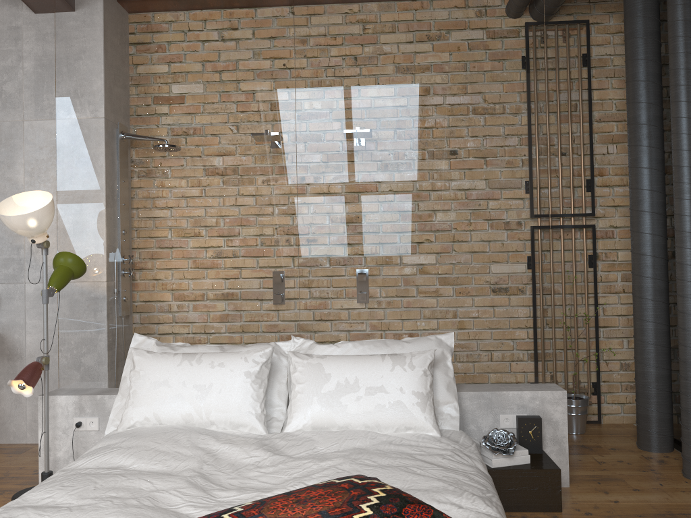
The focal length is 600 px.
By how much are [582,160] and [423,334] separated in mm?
1918

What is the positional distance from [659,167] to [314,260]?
7.16ft

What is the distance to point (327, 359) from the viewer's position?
2.88m

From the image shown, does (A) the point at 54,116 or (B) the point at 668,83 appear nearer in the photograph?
(B) the point at 668,83

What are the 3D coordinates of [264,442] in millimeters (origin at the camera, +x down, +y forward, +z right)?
(789, 2578, -350)

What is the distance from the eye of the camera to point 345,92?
340 centimetres

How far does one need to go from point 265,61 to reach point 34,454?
9.44ft

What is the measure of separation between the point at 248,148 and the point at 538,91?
166cm

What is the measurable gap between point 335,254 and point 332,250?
0.09 feet

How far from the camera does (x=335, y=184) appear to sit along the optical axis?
339cm

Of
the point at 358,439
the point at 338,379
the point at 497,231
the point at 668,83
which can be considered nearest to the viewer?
the point at 358,439

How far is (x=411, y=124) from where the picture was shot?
11.1ft

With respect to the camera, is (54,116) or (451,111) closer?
(451,111)

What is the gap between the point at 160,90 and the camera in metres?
3.46

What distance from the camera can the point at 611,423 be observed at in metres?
4.30

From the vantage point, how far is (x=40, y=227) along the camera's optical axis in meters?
2.94

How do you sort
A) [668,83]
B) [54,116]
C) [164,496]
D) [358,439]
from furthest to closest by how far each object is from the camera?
[54,116] > [668,83] > [358,439] > [164,496]

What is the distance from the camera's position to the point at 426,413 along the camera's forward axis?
8.90ft

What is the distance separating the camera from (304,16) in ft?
11.2

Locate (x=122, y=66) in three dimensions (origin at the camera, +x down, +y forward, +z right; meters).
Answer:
(-1.12, 3.48, -1.30)

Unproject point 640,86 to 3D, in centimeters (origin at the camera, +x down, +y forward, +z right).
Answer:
(-106, 368, 181)

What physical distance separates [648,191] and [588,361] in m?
1.16

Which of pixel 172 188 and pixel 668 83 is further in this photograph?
pixel 668 83
